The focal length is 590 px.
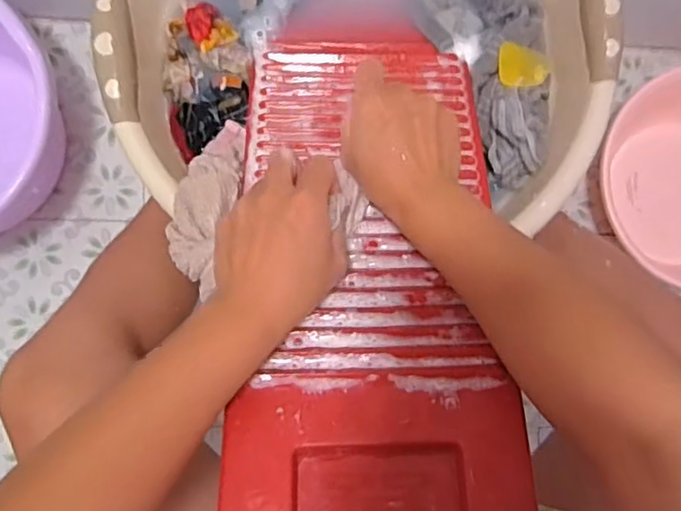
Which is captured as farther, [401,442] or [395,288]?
[395,288]

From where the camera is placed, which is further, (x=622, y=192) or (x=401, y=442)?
(x=622, y=192)

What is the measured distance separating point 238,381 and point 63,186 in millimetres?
686

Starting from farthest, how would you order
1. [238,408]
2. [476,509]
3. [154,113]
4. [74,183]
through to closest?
1. [74,183]
2. [154,113]
3. [238,408]
4. [476,509]

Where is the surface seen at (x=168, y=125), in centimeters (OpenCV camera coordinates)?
(-15.1, -11.2, 55.1)

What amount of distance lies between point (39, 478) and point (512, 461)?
0.271 metres

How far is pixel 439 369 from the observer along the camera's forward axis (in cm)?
39.0

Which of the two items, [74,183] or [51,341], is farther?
[74,183]

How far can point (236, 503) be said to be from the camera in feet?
1.148

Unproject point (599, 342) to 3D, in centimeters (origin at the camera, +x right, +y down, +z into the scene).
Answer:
(13.7, 4.6, 30.2)

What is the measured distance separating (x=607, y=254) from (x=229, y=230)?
47.5 centimetres

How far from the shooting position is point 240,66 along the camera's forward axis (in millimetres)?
564

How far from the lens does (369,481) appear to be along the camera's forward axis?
1.202 feet

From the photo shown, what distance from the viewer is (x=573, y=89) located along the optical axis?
0.531 meters

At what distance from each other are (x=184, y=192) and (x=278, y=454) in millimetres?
218

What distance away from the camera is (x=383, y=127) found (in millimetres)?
418

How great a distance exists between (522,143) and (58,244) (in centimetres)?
70.5

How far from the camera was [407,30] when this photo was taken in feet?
1.917

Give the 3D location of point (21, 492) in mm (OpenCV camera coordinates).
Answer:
(-164, 123, 305)

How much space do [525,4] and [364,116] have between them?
0.834 feet

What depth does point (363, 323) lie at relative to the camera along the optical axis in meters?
0.408

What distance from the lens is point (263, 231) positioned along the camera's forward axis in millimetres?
375

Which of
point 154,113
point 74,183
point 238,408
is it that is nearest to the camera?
point 238,408
